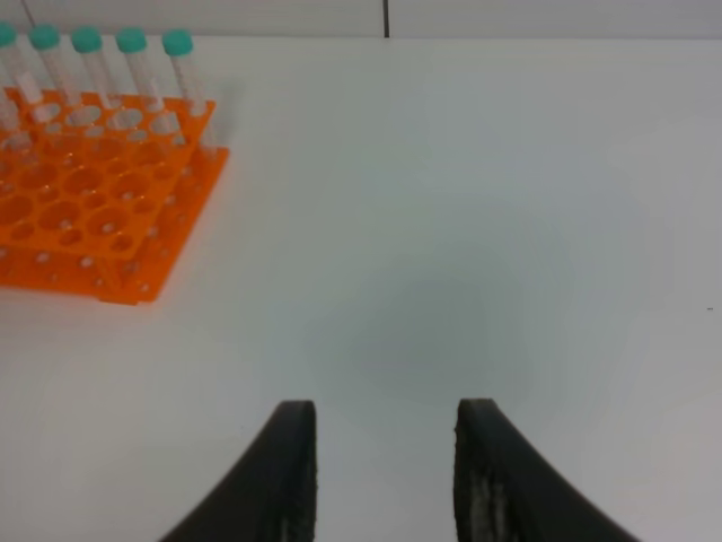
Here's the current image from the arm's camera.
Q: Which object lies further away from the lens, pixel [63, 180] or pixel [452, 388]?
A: Pixel [63, 180].
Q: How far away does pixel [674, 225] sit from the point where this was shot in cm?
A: 50.4 centimetres.
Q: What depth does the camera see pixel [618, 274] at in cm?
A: 47.5 centimetres.
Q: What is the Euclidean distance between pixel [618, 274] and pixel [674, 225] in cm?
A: 6.8 centimetres.
